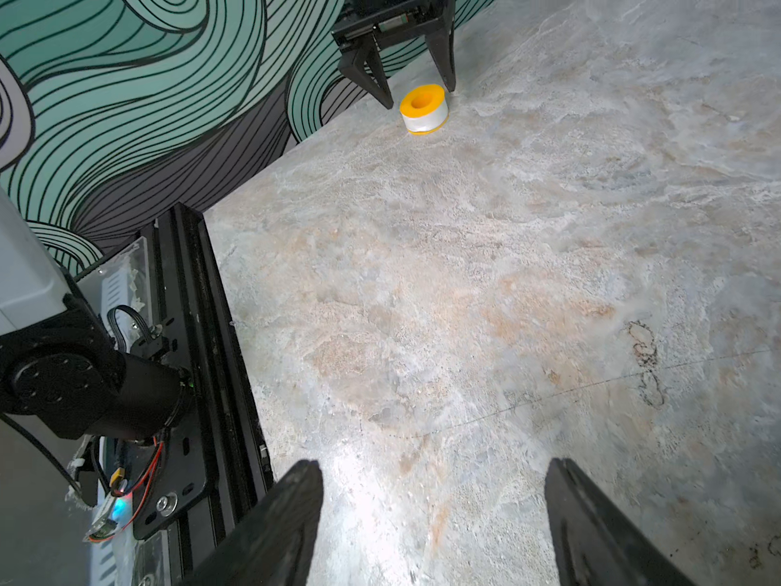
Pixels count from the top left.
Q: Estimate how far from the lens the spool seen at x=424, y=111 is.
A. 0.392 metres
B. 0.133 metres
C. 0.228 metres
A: A. 0.392 metres
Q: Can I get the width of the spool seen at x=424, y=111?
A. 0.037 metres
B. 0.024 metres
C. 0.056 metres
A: C. 0.056 metres
